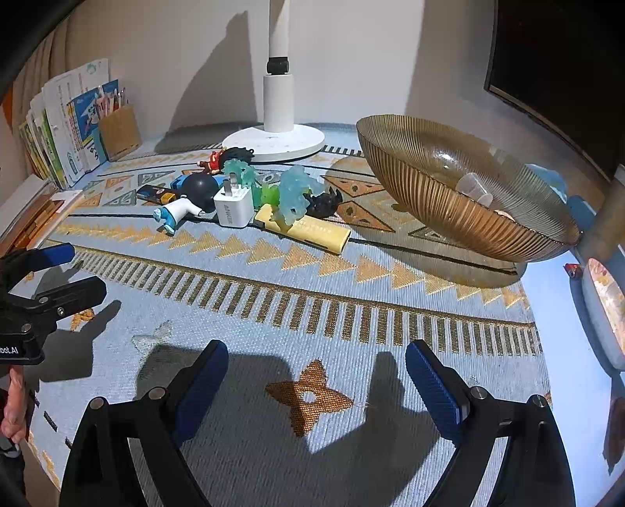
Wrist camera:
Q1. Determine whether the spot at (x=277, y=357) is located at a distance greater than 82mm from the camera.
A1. yep

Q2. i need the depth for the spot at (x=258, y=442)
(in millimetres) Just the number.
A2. 97

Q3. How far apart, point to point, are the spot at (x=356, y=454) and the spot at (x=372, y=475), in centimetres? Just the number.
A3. 1.5

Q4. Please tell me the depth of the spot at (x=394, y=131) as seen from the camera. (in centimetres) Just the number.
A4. 26.5

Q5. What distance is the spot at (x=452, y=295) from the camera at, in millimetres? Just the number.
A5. 160

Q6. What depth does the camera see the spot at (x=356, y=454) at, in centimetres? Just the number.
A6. 9.4

